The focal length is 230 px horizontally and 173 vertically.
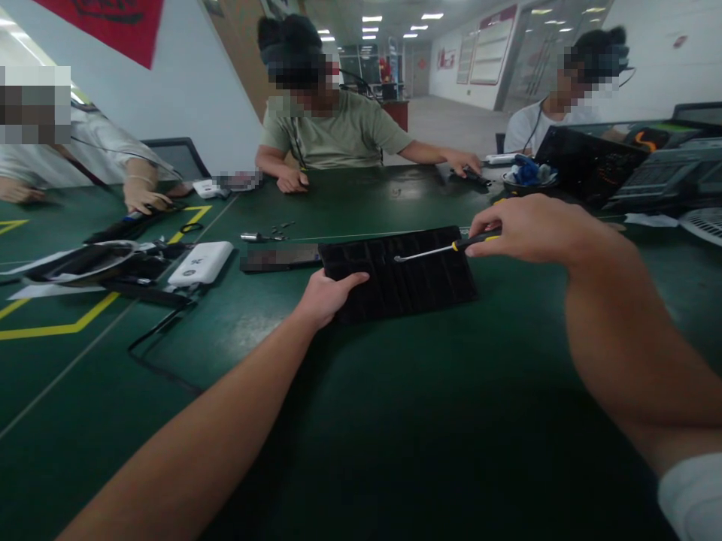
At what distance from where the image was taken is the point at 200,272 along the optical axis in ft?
1.647

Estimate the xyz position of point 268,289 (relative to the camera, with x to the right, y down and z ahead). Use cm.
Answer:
(-16.9, 4.8, 47.0)

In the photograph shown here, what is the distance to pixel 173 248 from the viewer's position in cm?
64.1

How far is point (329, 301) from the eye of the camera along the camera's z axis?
33.5 cm

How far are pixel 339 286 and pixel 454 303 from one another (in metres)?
0.188

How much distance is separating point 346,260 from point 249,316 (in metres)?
0.203

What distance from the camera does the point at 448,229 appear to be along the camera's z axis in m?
0.380

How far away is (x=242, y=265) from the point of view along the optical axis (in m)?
0.519

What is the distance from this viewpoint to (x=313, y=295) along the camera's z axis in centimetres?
33.8

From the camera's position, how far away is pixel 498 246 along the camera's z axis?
0.734 ft

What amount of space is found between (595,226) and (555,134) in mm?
843

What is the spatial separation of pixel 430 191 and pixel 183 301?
83.0cm

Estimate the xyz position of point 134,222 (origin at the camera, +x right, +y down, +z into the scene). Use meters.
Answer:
(-0.630, -0.181, 0.758)

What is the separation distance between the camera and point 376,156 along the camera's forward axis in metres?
1.094

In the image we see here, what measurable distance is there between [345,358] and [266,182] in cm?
91.5

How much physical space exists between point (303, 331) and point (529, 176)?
2.664ft

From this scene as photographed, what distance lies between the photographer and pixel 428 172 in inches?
36.10

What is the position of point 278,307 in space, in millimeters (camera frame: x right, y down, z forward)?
(-137, 84, 425)
